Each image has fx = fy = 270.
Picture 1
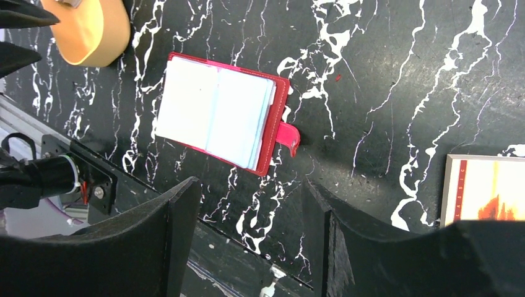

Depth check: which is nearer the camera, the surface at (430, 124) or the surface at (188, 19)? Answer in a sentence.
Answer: Of the surface at (430, 124) and the surface at (188, 19), the camera is closer to the surface at (430, 124).
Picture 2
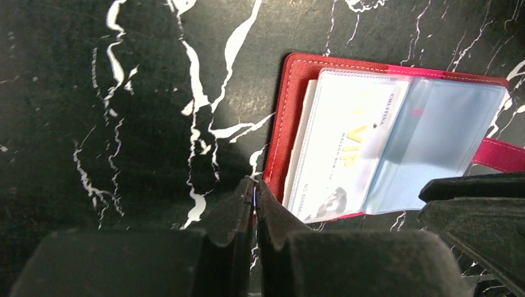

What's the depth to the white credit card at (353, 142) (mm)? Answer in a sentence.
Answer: The range from the camera to the white credit card at (353, 142) is 149 millimetres.
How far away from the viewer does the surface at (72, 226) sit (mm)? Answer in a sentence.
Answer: The surface at (72, 226) sits 134 millimetres from the camera.
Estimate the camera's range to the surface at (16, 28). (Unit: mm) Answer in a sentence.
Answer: In camera coordinates, the surface at (16, 28) has a depth of 93 millimetres.
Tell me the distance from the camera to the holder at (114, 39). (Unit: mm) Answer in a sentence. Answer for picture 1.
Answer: The estimated depth of the holder at (114, 39) from the camera is 332 millimetres.
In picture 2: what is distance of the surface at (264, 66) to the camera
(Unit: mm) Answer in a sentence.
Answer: By my estimate, the surface at (264, 66) is 125 millimetres from the camera.
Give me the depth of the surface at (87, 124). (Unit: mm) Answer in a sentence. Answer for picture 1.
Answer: The distance from the camera to the surface at (87, 124) is 422 millimetres.
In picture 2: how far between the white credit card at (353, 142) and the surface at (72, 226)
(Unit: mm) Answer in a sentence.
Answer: As the crow flies, the white credit card at (353, 142) to the surface at (72, 226) is 154 millimetres.
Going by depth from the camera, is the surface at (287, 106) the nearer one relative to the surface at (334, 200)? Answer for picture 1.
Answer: No.
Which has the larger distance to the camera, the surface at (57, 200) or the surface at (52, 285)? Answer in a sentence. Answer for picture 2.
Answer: Between the surface at (52, 285) and the surface at (57, 200), the one that lies farther from the camera is the surface at (57, 200).
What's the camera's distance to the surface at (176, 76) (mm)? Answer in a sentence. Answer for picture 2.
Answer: From where the picture was taken, the surface at (176, 76) is about 116 millimetres away.
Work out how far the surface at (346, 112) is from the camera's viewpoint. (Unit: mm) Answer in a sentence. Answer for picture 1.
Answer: By my estimate, the surface at (346, 112) is 244 millimetres from the camera.
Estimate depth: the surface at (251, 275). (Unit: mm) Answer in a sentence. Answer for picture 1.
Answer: The surface at (251, 275) has a depth from the camera of 319 millimetres.
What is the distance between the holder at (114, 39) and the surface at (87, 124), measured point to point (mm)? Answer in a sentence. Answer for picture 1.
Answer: Measured point to point, the holder at (114, 39) and the surface at (87, 124) are 162 millimetres apart.
